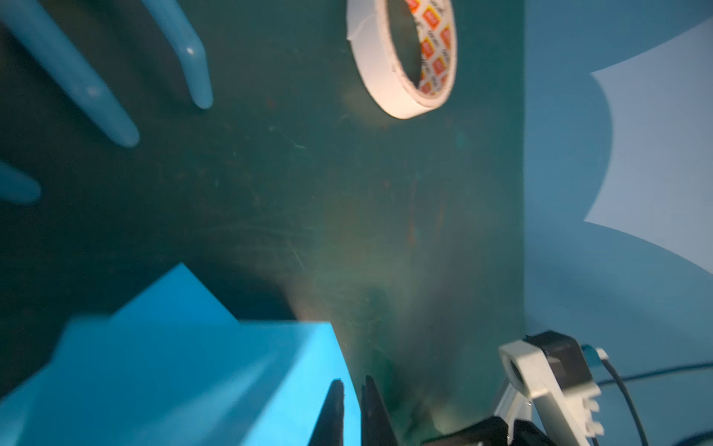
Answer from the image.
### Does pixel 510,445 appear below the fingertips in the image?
Yes

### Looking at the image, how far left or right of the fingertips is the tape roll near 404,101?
Right 3.6 centimetres

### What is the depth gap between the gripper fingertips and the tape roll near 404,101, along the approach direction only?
12.1 centimetres

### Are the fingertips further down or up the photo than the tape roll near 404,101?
Down

